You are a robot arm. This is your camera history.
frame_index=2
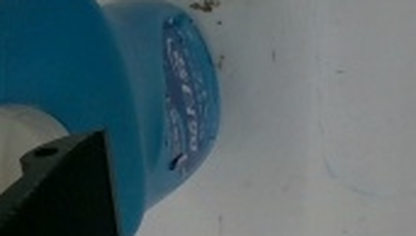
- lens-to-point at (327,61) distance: 11.8 in
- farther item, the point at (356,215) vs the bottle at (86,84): the point at (356,215)
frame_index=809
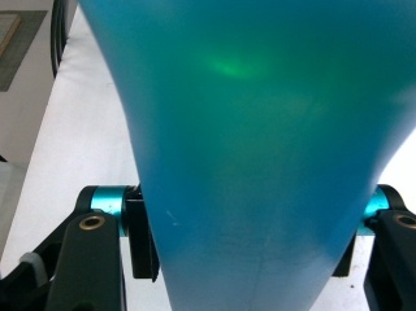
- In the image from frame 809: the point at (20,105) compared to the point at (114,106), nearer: the point at (114,106)
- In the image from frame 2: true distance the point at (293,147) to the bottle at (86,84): 7.1 in
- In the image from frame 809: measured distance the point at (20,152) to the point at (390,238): 44.4 in
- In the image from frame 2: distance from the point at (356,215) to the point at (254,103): 3.6 in
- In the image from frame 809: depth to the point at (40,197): 8.9 in
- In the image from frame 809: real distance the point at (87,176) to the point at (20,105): 41.9 in
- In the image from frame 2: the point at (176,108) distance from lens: 8.6 in
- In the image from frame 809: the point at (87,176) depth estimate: 9.3 in
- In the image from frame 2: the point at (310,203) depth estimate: 12.3 in
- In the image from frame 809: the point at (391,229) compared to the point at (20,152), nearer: the point at (391,229)
